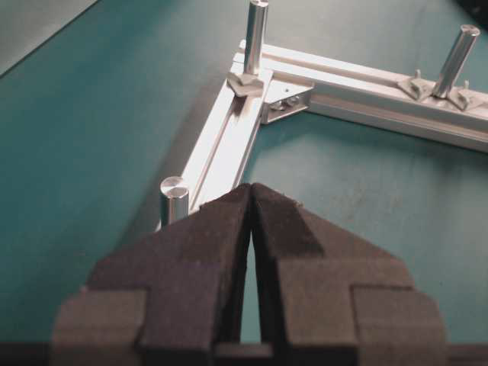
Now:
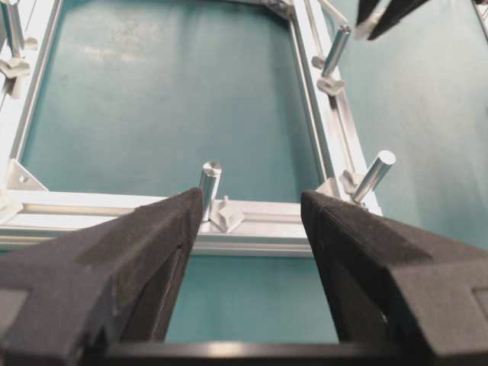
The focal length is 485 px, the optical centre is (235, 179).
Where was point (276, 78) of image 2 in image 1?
out of view
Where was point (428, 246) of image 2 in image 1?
on the gripper
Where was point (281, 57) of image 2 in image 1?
out of view
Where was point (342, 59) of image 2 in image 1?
out of view
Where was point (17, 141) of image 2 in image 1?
out of view
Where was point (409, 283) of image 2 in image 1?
on the gripper
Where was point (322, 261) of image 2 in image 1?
on the gripper
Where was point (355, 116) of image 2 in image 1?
out of view
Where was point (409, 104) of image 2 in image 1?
out of view
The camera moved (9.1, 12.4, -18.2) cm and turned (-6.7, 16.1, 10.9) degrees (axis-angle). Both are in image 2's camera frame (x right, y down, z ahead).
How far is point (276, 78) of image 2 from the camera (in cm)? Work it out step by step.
In image 1: out of view, so can't triangulate
Estimated depth ≈ 49.2 cm
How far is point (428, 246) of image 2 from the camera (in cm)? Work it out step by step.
In image 1: it moves with the camera, so can't triangulate
Estimated depth ≈ 8.9 cm
